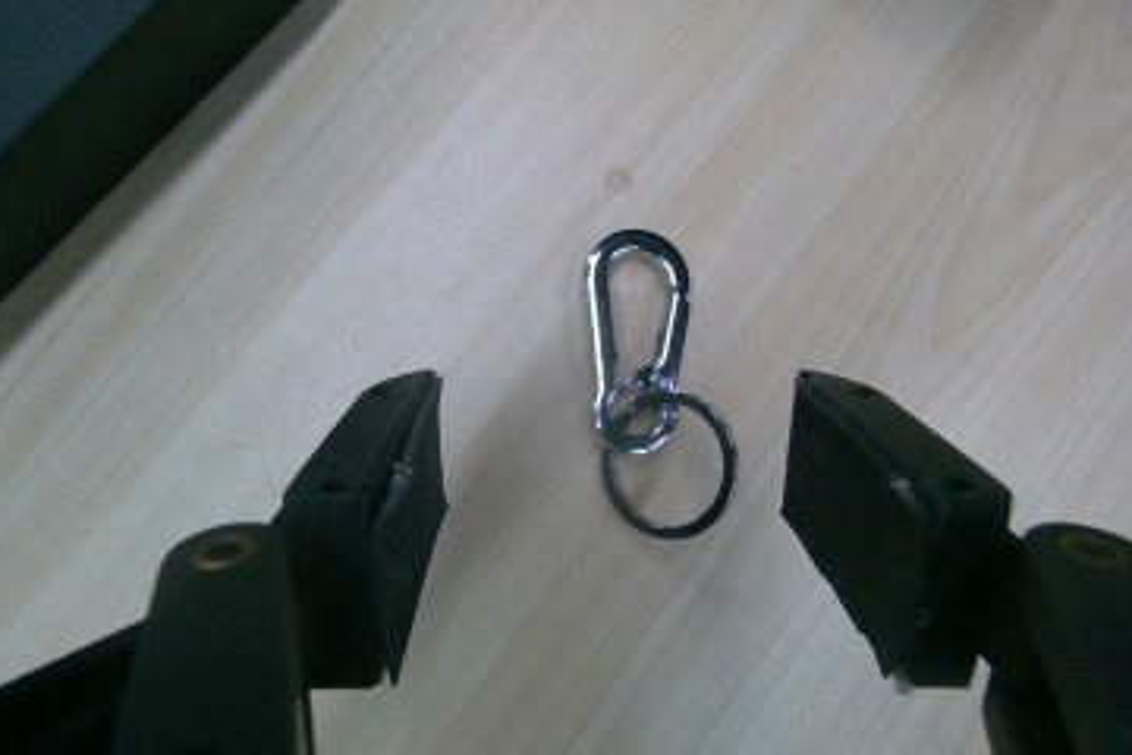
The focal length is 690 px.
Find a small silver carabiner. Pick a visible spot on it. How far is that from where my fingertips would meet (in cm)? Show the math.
Where the fingertips would meet: pixel (608, 423), depth ≈ 11.4 cm
Small silver carabiner: pixel (655, 379), depth ≈ 14.9 cm
Forward = object depth − fingertip depth = 14.9 − 11.4 = 3.5 cm
Right of the fingertips ≈ 1.3 cm
Down from the fingertips ≈ -0.7 cm
Distance = √(forward² + right² + down²) = √(3.5² + 1.3² + (-0.7)²) = 3.8 cm
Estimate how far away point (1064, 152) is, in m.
0.168
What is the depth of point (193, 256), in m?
0.144
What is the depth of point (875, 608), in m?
0.079
